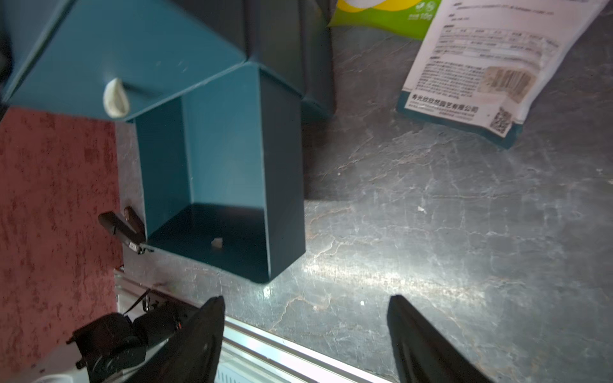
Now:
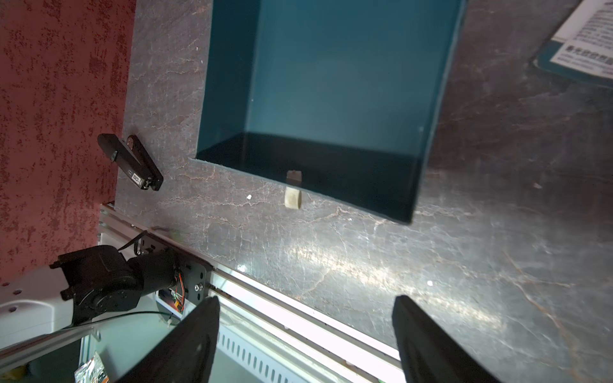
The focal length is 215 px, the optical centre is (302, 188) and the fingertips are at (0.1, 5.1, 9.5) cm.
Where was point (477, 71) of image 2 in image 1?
[359, 119]
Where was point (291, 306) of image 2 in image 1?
[267, 338]
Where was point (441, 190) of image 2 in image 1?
[354, 222]
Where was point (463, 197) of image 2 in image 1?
[371, 226]
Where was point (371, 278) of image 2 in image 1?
[320, 304]
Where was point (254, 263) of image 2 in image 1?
[234, 304]
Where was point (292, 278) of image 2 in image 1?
[263, 313]
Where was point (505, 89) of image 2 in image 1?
[382, 132]
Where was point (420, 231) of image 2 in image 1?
[347, 259]
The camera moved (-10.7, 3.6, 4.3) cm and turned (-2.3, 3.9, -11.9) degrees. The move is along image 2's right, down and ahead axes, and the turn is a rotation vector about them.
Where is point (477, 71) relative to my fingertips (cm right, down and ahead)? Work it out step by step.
Match in image 1: (359, 119)
Lens distortion: small
With the camera's turn undone = (359, 119) rotated by (2.3, -3.9, 11.9) degrees = (358, 122)
Disparity in x = 358 − 477 = -119 px
Pixels from centre = 358 − 302 = 56 px
Depth = (focal length × move right − pixels from centre × move ahead) ÷ disparity = (215 × (-10.7) − 56 × 4.3) ÷ (-119) = (-2300.5 − 240.8) ÷ (-119) = -2541.3 ÷ (-119) = 21.4 cm
Right of the camera ≈ 17.5 cm
Down from the camera ≈ -10.9 cm
Offset = (right, down, depth) − fingertips = (17.5, -10.9, 21.4) − (0.1, 5.1, 9.5) = (17.4, -16.0, 11.9) cm
Between the fingers? no
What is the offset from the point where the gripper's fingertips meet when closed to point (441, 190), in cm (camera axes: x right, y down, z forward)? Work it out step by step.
Match in image 1: (354, 222)
Lens distortion: small
With the camera's turn undone = (354, 222) rotated by (2.3, -3.9, 11.9) degrees = (332, 221)
Disparity in x = 332 − 441 = -109 px
Pixels from centre = 332 − 302 = 30 px
Depth = (focal length × move right − pixels from centre × move ahead) ÷ disparity = (215 × (-10.7) − 30 × 4.3) ÷ (-109) = (-2300.5 − 129) ÷ (-109) = -2429.5 ÷ (-109) = 22.3 cm
Right of the camera = (x − centre x) × depth ÷ focal length = (441 − 302) × 22.3 ÷ 215 = 14.4 cm
Down from the camera = (y − centre y) × depth ÷ focal length = (190 − 188) × 22.3 ÷ 215 = 0.2 cm
Offset = (right, down, depth) − fingertips = (14.4, 0.2, 22.3) − (0.1, 5.1, 9.5) = (14.3, -4.9, 12.8) cm
Between the fingers? no
